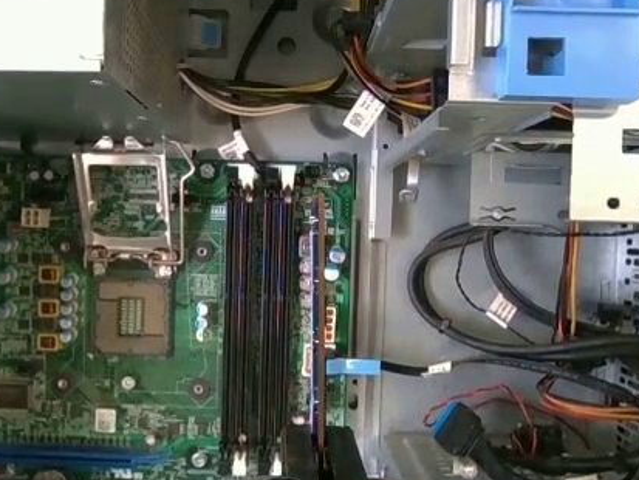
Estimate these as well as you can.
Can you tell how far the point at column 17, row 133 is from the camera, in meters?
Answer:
0.305 meters
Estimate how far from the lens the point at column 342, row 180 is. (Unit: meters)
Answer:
0.330 meters
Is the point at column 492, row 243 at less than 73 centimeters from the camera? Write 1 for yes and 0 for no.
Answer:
1
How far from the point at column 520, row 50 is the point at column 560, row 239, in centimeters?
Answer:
18.5 centimeters
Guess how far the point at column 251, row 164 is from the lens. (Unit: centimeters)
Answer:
32.0 centimeters
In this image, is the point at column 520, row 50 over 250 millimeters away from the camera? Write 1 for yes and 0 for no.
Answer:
0
